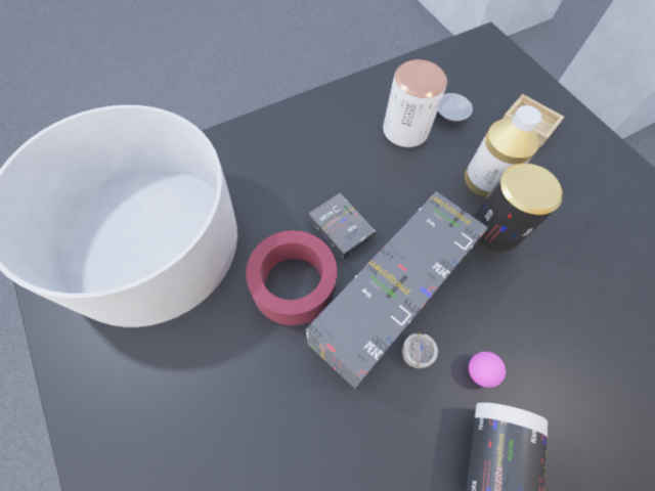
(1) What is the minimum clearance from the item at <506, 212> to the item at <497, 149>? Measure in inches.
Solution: ~0.7 inches
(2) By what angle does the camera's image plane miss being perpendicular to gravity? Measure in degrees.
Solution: ~26 deg
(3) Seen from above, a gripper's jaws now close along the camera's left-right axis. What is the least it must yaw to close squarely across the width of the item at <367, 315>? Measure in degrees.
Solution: ~39 deg
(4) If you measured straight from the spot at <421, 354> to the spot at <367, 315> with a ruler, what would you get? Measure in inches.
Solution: ~4.2 inches
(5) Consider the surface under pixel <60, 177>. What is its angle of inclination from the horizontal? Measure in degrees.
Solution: ~88 deg
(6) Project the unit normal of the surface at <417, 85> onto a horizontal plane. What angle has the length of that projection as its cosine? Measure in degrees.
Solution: ~90 deg
